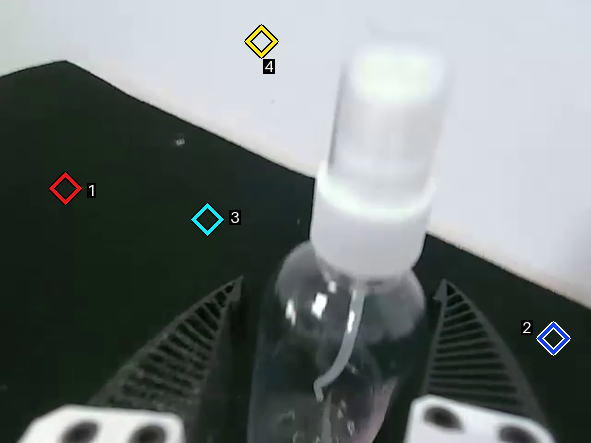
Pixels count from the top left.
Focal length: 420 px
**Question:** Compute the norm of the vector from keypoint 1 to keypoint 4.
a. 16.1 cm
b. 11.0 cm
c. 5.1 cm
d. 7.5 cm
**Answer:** a

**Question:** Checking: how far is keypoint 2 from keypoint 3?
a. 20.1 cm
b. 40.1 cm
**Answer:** a

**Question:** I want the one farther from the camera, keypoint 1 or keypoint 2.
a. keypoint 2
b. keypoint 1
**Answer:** b

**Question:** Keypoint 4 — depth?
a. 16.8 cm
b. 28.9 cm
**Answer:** b

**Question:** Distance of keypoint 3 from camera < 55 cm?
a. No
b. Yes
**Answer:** b

